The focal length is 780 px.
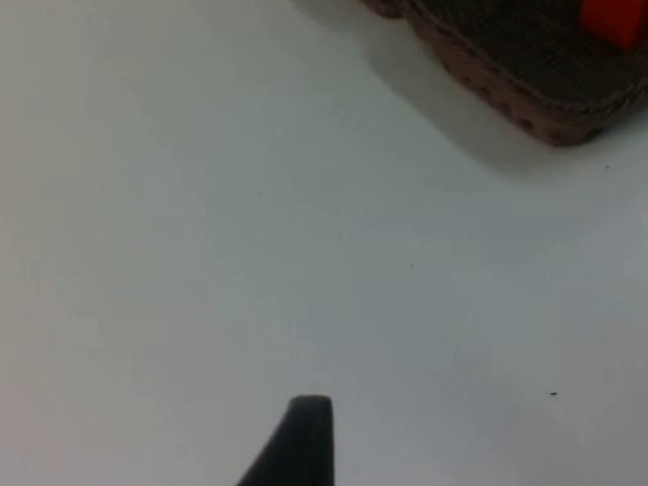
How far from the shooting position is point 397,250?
0.49 metres

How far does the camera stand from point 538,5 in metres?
0.62

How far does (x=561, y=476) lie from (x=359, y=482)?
103mm

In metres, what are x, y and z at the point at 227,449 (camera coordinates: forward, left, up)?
(0.418, 0.051, -0.109)

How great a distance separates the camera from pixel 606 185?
1.700ft

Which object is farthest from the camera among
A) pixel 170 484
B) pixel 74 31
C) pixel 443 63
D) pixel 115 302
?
pixel 74 31

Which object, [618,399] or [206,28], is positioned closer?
[618,399]

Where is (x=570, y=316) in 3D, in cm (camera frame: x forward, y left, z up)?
(45.7, -14.5, -4.3)

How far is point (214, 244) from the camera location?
0.51 metres

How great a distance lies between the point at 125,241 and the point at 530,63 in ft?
1.04

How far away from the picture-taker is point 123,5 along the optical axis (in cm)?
67.7

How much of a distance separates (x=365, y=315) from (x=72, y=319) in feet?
0.57

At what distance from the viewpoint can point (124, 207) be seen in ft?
1.74

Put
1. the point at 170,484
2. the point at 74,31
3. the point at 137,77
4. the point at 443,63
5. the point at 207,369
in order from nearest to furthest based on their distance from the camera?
1. the point at 170,484
2. the point at 207,369
3. the point at 443,63
4. the point at 137,77
5. the point at 74,31

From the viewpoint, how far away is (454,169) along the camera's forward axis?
1.760 ft

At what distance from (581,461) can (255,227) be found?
242mm

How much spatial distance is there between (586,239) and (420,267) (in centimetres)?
10.8

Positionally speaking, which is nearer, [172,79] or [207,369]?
[207,369]

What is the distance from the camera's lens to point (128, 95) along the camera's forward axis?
0.60m

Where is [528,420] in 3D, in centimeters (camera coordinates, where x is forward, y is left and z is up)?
(41.8, -11.0, -9.5)

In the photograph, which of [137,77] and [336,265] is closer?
[336,265]

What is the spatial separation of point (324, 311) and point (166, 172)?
163 mm

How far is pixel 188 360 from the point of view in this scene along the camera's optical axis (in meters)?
0.45
